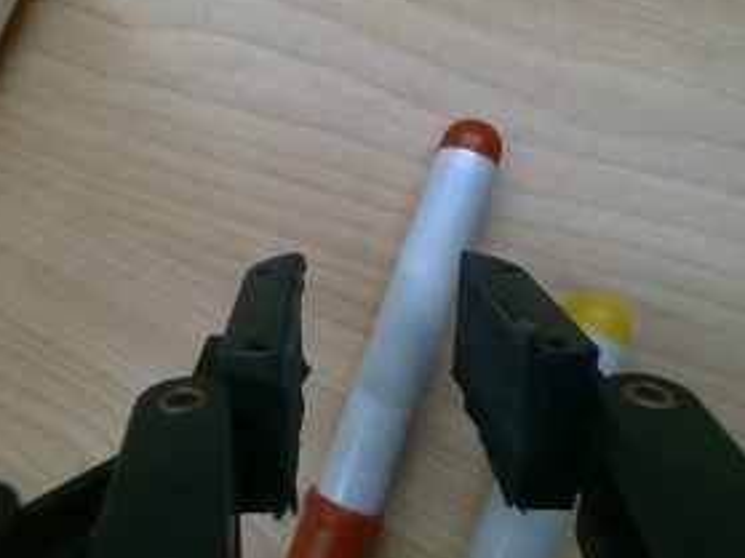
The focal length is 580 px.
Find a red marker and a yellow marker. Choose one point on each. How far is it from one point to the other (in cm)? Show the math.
Red marker: at (407, 327), depth ≈ 12.8 cm
Yellow marker: at (596, 316), depth ≈ 12.0 cm
Difference in the image plane ≈ 3.9 cm
Depth difference = 12.8 − 12.0 = 0.8 cm
Distance = √(difference in the image plane² + depth difference²) = √(3.9² + 0.8²) = 4.0 cm
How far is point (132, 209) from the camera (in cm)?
15.3
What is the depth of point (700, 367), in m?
0.129
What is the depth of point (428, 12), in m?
0.152
